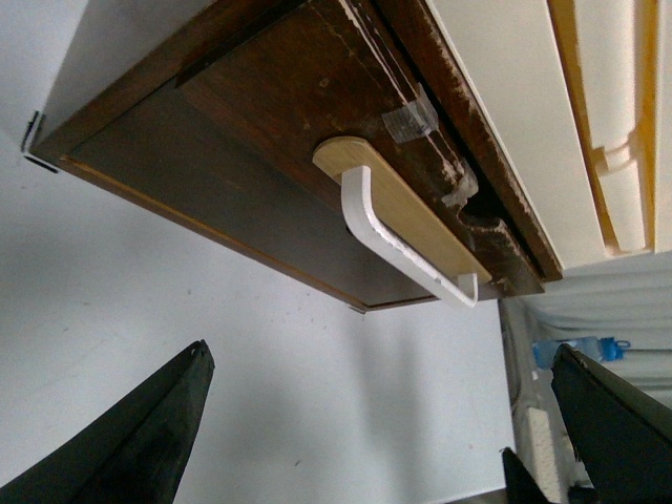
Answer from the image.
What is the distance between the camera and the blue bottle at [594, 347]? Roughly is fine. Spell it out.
one hundred fifteen centimetres
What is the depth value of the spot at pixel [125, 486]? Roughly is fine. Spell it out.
seven centimetres
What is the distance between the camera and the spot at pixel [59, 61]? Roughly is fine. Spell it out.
twenty-five centimetres
